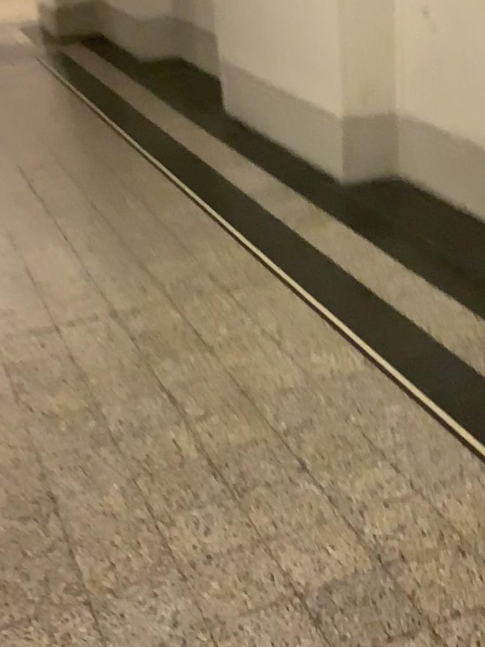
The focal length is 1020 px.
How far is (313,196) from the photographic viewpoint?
4279 mm

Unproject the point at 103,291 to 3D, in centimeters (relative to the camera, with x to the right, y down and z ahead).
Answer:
(-49, -11, 358)

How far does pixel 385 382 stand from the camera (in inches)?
112

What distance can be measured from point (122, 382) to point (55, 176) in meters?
2.08

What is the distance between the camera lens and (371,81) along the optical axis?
4407 mm

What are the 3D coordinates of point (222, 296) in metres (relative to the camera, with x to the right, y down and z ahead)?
(-0.07, -0.09, 3.46)

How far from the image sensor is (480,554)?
2.16 m

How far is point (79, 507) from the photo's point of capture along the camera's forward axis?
8.08 feet

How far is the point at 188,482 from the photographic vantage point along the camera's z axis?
8.21 feet

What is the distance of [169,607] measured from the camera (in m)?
2.12

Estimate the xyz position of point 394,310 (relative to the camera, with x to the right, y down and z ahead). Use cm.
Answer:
(49, -4, 324)

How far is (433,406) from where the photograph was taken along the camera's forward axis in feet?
8.85

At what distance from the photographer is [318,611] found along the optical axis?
81.0 inches
